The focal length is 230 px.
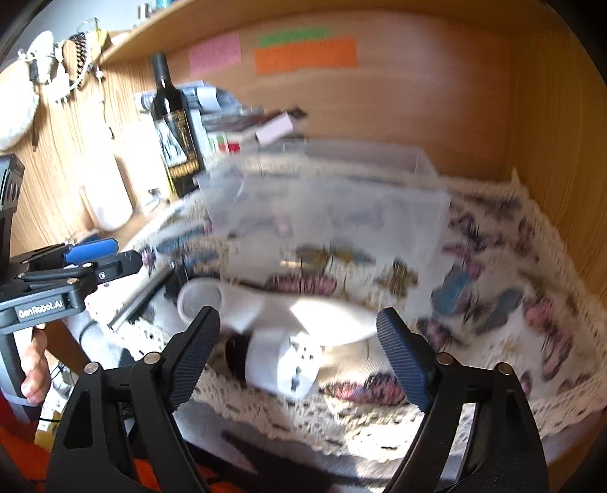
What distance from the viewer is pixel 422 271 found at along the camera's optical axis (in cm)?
20.0

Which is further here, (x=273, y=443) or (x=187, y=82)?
(x=187, y=82)

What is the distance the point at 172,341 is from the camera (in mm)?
77

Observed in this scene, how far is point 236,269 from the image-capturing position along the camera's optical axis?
0.743 feet

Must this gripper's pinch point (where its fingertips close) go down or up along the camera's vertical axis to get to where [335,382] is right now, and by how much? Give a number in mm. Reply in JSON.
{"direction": "down", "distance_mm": 47}

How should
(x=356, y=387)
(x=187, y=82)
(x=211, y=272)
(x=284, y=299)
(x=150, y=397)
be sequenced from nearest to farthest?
(x=150, y=397) → (x=356, y=387) → (x=284, y=299) → (x=211, y=272) → (x=187, y=82)

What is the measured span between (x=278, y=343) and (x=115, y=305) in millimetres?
196

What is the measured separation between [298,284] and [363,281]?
5.7 cm

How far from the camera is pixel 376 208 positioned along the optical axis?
0.631 feet

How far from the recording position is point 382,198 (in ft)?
0.600

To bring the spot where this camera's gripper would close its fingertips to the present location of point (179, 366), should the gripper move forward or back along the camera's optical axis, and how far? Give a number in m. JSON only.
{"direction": "back", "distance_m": 0.064}

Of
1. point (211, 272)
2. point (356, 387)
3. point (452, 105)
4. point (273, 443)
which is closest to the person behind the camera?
point (273, 443)

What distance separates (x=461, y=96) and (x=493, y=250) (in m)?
0.304

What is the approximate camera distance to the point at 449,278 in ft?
0.618

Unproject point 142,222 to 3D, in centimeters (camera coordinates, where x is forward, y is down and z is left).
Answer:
(35.7, -5.3, 28.1)

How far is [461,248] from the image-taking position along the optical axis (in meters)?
0.216

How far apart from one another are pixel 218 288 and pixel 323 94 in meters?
0.411

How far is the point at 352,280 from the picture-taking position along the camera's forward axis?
20.1 centimetres

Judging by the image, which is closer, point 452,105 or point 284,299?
point 284,299

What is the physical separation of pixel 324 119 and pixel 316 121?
0.052 feet

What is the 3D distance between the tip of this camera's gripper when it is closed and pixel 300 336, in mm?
18

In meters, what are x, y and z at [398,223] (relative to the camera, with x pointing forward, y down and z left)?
(0.195, -0.025, -0.090)

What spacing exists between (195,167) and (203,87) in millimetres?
152

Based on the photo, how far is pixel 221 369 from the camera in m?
0.144

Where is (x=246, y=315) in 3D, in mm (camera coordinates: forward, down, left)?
(148, 42, 33)

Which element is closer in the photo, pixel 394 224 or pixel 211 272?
pixel 394 224

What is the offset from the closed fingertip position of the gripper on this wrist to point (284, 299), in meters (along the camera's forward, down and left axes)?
(0.026, -0.004, 0.010)
